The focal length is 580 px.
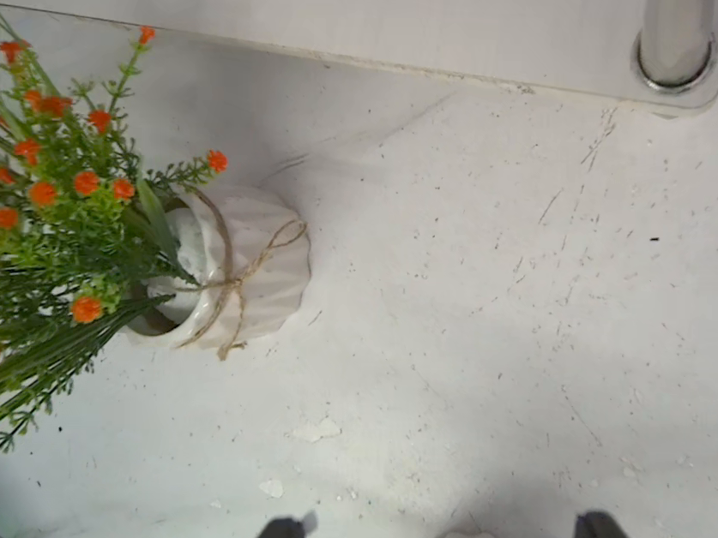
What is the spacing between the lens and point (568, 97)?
0.238 m

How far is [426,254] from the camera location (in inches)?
13.10

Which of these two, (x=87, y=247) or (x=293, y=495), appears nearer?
(x=87, y=247)

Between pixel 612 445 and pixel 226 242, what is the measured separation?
0.220 meters

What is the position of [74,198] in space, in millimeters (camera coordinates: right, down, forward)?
(-110, -27, 242)

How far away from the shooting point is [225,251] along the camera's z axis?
310 mm

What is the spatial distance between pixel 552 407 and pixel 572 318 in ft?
0.149

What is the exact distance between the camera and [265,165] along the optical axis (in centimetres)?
38.6

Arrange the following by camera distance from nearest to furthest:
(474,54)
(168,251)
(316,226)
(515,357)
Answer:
(474,54)
(168,251)
(515,357)
(316,226)

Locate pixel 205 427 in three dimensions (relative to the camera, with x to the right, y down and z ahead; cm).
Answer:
(-9.9, 9.7, 41.0)

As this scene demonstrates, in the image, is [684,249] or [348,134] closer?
[684,249]

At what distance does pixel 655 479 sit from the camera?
0.277m

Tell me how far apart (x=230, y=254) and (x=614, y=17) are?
0.212 metres

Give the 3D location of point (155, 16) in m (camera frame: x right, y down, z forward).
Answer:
(-0.115, -0.137, 0.341)

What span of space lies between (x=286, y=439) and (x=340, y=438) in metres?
0.039

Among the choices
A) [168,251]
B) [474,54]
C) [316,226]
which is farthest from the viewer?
[316,226]

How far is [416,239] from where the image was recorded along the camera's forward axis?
336 mm

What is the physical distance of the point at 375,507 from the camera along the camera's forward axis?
351 mm

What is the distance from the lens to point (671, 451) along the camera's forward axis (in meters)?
0.273

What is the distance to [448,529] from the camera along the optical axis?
329 mm

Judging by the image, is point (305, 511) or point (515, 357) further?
point (305, 511)

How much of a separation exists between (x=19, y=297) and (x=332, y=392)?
0.555 feet

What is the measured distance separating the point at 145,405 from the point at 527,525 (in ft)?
0.889
